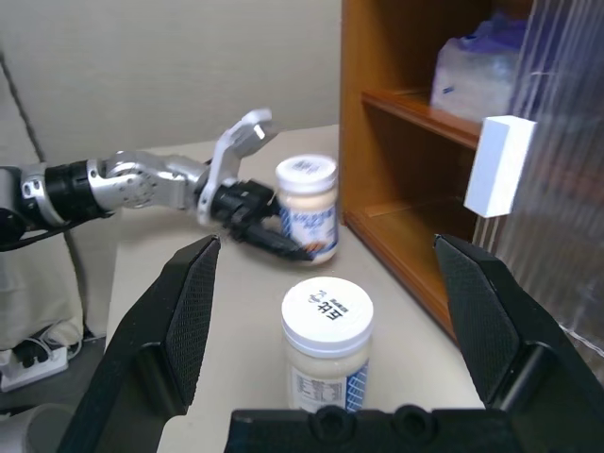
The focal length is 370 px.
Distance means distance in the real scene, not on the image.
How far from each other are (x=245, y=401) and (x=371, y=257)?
0.207 meters

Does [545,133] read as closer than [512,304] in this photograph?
No

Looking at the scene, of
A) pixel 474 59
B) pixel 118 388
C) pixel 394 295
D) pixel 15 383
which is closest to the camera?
pixel 118 388

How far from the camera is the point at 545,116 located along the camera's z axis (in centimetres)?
19.7

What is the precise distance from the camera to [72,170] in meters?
0.364

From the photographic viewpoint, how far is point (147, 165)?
374 millimetres

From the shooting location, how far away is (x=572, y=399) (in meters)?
0.062

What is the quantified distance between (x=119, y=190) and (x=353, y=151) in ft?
0.807

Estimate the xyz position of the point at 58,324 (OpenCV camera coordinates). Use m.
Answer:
(-0.731, 0.300, 1.131)

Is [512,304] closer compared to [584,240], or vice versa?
[512,304]

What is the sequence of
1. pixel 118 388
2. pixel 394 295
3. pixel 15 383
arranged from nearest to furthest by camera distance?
1. pixel 118 388
2. pixel 394 295
3. pixel 15 383

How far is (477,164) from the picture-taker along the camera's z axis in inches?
8.76

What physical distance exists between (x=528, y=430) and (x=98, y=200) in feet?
1.277

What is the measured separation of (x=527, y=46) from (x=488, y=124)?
0.139 feet

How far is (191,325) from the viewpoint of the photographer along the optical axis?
82 mm

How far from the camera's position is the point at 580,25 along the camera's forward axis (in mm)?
171

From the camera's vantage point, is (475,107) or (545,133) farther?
(475,107)

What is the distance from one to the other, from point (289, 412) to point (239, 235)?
312mm

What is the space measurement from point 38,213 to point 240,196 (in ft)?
0.641

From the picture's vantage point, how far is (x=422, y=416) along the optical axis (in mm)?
60

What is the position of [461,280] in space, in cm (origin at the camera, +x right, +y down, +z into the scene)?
(4.1, 1.4, 9.3)

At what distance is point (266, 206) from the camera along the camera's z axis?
0.367 m

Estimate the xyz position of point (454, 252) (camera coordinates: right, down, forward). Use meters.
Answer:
(0.041, 0.007, 0.098)
